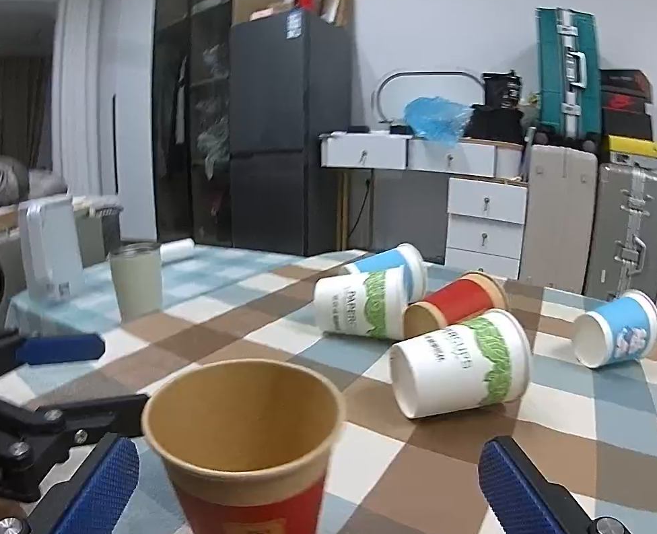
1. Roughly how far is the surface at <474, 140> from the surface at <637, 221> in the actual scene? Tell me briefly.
approx 0.83 metres
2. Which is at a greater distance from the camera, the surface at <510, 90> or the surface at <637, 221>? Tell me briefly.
The surface at <510, 90>, it's more distant.
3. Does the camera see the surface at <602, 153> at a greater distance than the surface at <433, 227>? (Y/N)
N
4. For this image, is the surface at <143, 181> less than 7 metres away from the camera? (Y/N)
Y
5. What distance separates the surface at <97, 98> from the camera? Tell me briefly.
The camera is 3.59 metres from the surface at <97, 98>.
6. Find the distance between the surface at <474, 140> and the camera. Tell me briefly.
That's 1.81 metres.
